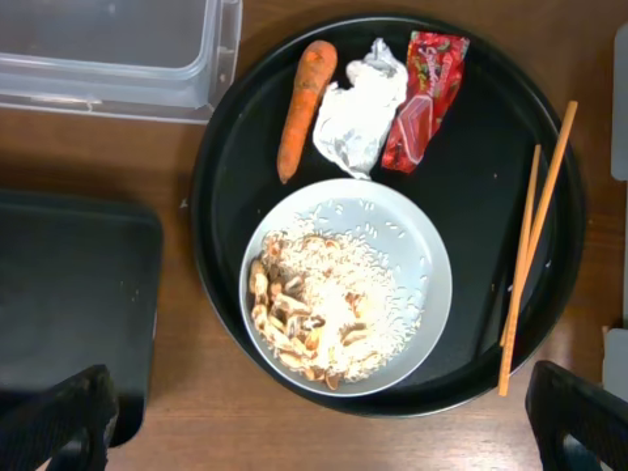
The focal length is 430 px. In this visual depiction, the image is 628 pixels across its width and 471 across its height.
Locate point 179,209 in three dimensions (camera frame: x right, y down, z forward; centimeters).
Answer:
(-11.8, -2.2, 37.7)

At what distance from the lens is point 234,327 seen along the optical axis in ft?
1.167

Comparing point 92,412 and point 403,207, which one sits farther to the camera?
point 403,207

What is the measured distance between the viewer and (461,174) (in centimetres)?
40.8

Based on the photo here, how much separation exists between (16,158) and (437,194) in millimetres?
374

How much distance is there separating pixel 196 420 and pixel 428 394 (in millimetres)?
209

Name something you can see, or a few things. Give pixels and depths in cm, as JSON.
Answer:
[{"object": "carrot stick", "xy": [301, 105], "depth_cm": 36.7}, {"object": "shallow black bin", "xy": [25, 301], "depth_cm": 35.6}]

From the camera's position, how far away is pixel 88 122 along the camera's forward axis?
14.65 inches

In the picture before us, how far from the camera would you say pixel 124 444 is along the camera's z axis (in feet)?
1.166

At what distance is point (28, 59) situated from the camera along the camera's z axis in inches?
11.08

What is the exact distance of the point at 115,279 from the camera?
365mm

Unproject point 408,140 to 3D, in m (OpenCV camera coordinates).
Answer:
(0.088, -0.087, 0.389)

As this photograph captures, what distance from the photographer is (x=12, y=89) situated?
1.164 feet

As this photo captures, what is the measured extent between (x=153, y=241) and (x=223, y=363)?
12.2cm

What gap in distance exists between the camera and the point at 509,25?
1.401 ft

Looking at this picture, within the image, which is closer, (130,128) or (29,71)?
(29,71)

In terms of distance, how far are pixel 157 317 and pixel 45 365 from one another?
9.7 centimetres

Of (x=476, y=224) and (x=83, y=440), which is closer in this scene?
(x=83, y=440)
